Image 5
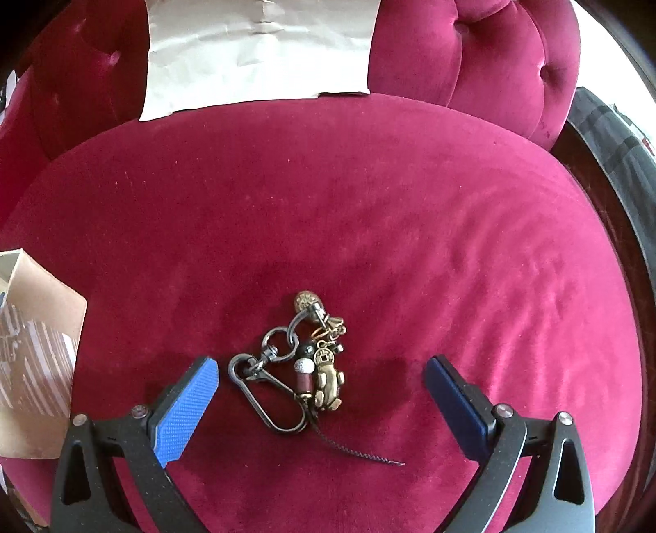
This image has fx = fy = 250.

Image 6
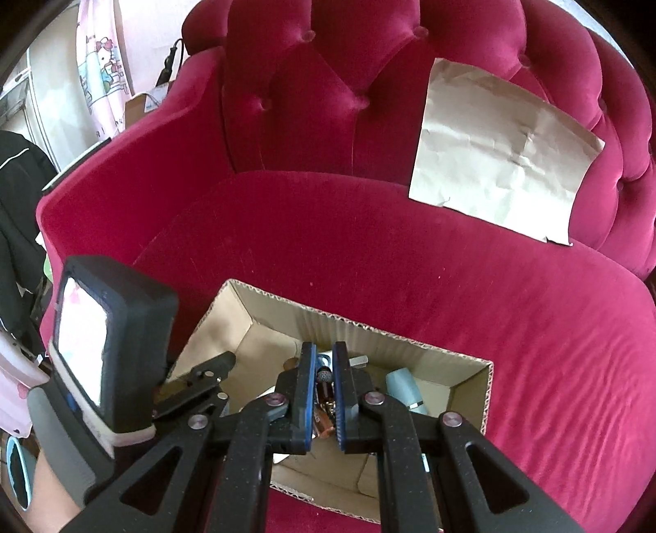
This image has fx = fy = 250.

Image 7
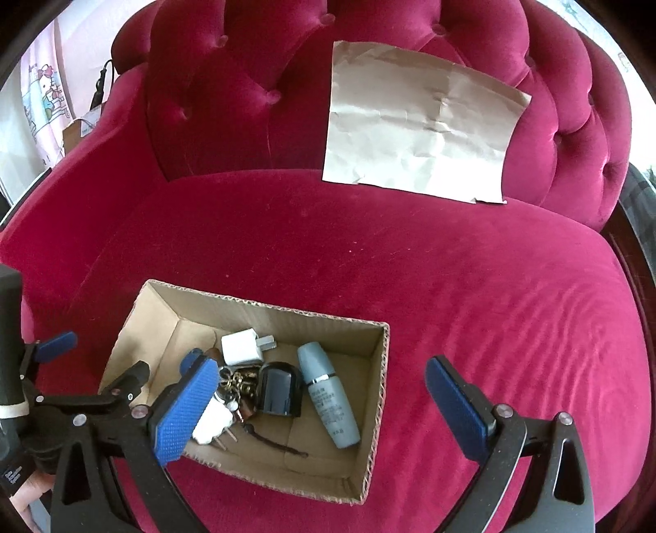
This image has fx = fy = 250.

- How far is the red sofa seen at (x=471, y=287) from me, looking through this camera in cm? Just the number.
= 24.6
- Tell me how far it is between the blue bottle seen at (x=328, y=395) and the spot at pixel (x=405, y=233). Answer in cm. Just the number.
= 21.1
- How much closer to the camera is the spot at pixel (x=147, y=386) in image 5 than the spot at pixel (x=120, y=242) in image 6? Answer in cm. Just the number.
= 20.1
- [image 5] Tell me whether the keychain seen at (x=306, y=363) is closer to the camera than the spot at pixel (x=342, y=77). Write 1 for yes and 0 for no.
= 1
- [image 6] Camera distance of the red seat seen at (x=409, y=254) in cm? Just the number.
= 28.2
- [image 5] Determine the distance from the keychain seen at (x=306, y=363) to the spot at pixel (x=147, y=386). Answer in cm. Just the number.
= 8.7
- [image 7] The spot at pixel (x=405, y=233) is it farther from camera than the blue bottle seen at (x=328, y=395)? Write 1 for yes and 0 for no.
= 1
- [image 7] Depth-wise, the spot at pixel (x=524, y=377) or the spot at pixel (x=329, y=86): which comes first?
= spot at pixel (x=524, y=377)
